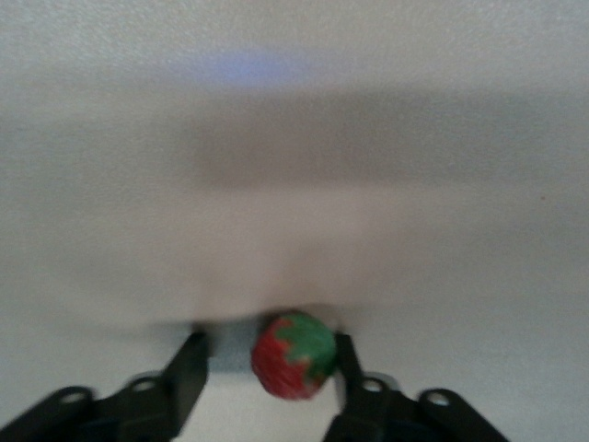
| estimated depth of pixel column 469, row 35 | 109 millimeters |
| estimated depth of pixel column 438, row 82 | 114 millimeters |
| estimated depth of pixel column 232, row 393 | 163 millimeters |
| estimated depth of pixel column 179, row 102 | 114 millimeters |
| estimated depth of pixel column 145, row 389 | 111 millimeters |
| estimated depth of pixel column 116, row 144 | 119 millimeters |
